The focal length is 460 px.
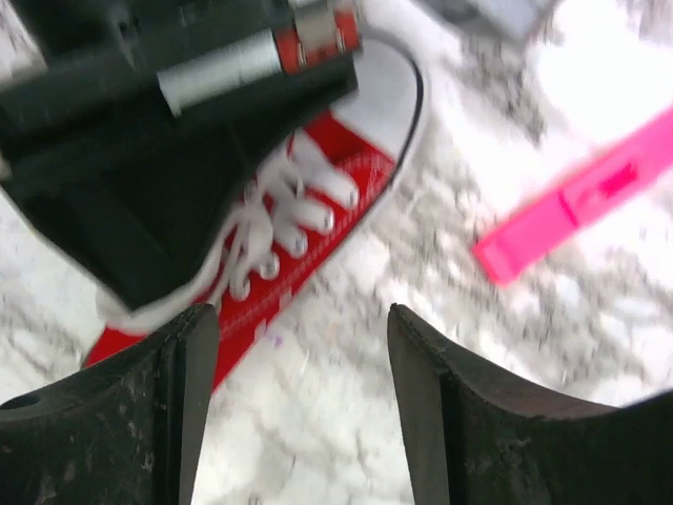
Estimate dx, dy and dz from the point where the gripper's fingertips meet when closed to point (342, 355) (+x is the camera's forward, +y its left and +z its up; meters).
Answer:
(0.111, -0.015, -0.039)

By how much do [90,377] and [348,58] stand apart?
9.1 centimetres

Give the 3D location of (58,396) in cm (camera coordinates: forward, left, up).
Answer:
(7.3, 4.6, -2.4)

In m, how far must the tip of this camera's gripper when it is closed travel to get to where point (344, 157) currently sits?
0.09

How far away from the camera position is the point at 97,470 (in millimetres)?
67

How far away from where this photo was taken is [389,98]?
7.92 inches

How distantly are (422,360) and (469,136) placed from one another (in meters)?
0.19

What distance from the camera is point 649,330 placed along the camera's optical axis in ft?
0.90

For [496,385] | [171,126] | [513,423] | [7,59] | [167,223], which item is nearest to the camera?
[513,423]

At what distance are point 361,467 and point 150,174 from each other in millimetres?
213

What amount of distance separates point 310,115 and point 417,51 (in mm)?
144

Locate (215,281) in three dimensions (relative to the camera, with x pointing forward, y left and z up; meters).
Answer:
(0.196, 0.053, -0.013)

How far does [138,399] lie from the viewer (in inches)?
3.23

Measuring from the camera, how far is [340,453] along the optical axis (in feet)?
0.87

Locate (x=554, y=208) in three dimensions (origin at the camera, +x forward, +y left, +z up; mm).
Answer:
(253, -119, 24)

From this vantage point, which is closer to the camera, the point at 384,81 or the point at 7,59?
the point at 384,81

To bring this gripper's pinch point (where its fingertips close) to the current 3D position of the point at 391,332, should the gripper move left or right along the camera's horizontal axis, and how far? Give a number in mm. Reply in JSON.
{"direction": "right", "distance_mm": 28}

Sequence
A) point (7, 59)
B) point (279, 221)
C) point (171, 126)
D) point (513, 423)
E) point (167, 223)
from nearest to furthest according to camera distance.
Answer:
point (513, 423)
point (171, 126)
point (167, 223)
point (279, 221)
point (7, 59)

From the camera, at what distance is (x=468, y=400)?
0.07 meters

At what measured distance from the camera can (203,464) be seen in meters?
0.26

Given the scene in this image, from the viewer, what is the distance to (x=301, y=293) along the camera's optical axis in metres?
0.25

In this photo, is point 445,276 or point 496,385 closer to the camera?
point 496,385

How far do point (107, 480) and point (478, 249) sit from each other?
214mm

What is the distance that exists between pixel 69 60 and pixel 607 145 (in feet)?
0.87

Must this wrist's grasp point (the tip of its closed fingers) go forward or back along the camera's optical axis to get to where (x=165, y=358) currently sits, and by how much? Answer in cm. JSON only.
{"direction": "back", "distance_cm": 5.2}

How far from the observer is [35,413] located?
0.06 m

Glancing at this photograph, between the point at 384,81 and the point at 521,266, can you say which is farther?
the point at 521,266
